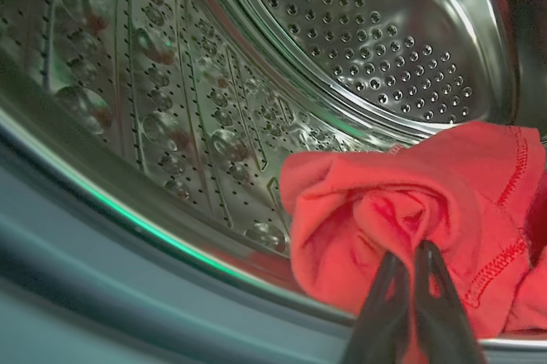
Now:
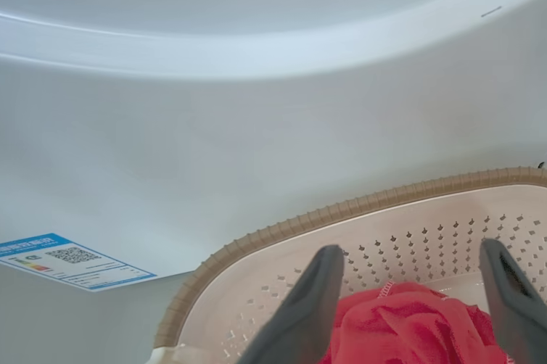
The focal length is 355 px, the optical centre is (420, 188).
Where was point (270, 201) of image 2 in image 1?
out of view
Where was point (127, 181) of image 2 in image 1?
out of view
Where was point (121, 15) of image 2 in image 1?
out of view
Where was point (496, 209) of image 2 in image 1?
out of view
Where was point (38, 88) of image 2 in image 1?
out of view
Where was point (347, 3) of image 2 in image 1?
out of view
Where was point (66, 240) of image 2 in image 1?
out of view
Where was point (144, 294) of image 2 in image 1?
out of view
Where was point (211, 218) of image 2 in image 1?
out of view
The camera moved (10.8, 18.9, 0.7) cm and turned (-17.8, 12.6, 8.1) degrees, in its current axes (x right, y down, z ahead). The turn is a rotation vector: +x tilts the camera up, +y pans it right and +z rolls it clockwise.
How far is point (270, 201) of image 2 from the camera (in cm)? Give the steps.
Match in image 1: out of view, so can't triangulate
Estimated depth ≈ 21.8 cm
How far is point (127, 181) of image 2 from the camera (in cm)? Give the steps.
Match in image 1: out of view, so can't triangulate
Estimated depth ≈ 16.9 cm
